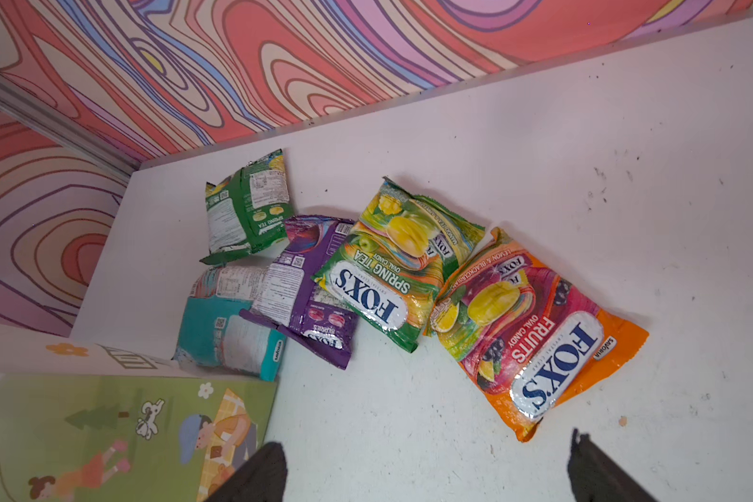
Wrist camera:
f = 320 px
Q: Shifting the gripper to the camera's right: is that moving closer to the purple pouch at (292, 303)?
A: No.
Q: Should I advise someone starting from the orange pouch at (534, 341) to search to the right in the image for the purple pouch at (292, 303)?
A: No.
